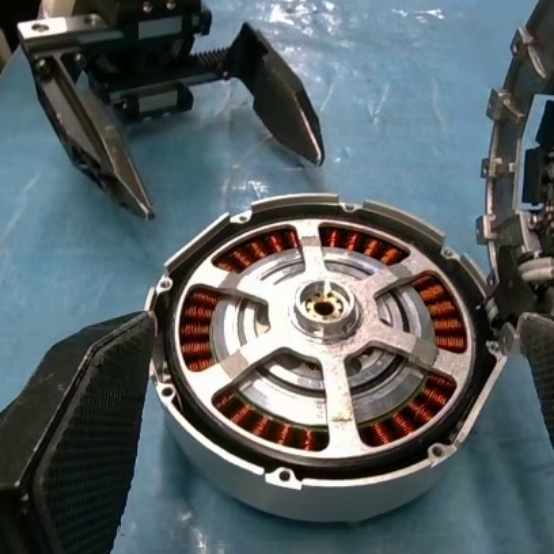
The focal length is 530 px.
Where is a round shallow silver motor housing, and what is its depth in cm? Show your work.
Location: (330, 360)
Edge pixels: (163, 277), (470, 430)
Apparent size = sqrt((470 - 163)**2 + (430 - 277)**2) = 343 px
True size ~ 8.9 cm
Depth = focal length * true size / apparent size = 530 * 8.9 / 343 = 13.8 cm
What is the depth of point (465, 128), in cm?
28.3
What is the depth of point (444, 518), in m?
0.142
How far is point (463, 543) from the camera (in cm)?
13.7
